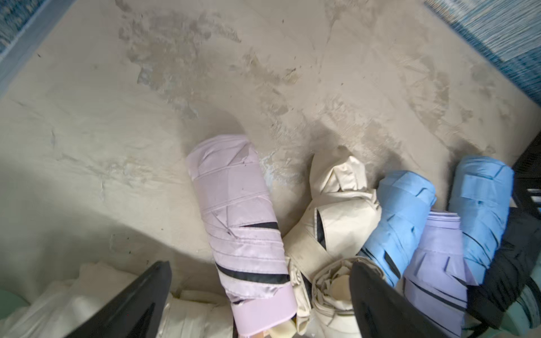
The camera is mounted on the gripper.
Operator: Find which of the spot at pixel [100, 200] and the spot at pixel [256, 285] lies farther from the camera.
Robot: The more distant is the spot at pixel [100, 200].
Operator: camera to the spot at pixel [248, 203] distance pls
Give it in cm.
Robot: Looks like 16.6 centimetres.
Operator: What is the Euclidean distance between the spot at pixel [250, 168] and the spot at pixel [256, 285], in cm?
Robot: 9.2 centimetres or so.
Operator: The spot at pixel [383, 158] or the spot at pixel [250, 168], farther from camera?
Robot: The spot at pixel [383, 158].
